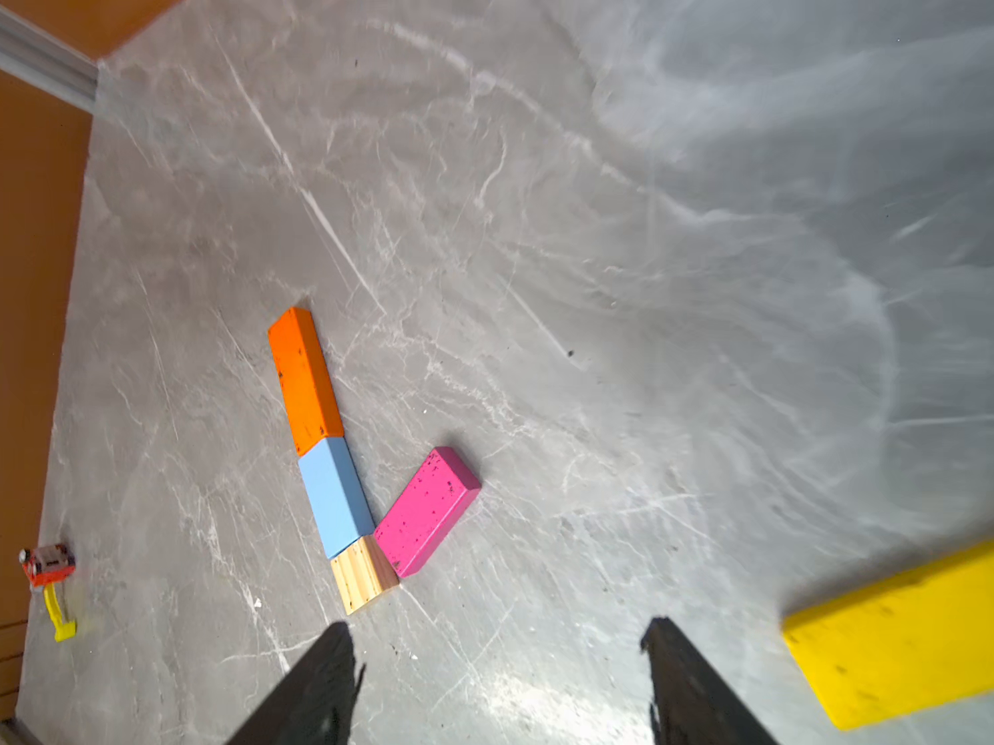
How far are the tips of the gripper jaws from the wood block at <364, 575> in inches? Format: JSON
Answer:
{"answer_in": 7}
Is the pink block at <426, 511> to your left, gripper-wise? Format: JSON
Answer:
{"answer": true}
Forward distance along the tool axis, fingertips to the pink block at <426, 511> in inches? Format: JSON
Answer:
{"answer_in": 4}
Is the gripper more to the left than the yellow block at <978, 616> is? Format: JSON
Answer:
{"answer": true}
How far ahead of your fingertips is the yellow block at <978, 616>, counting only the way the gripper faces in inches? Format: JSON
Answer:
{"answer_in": 1}
